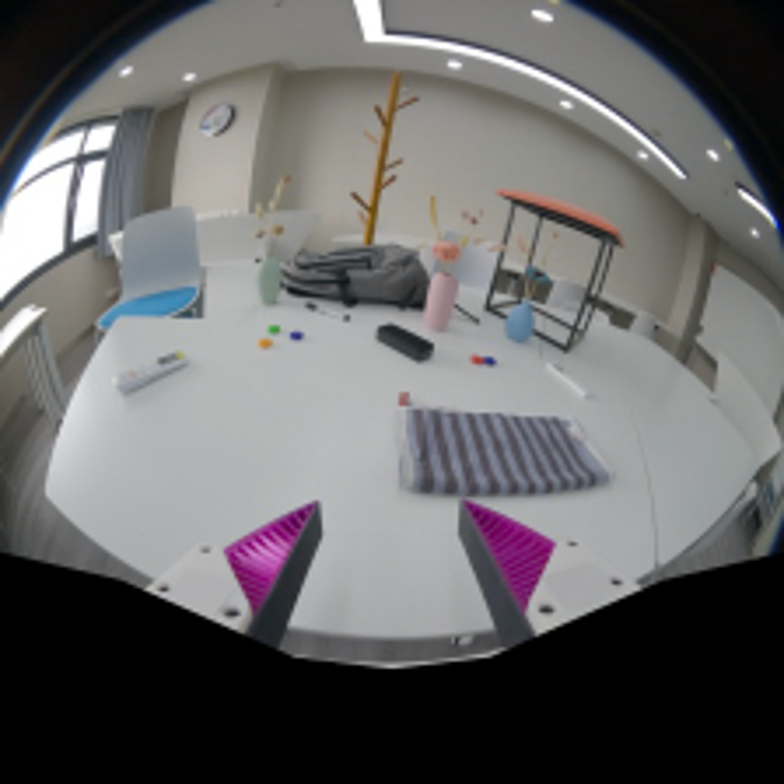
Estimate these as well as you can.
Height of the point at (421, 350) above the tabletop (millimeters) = 27
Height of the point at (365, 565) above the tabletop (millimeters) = 0
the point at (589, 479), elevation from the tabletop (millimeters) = 21
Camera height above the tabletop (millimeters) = 299
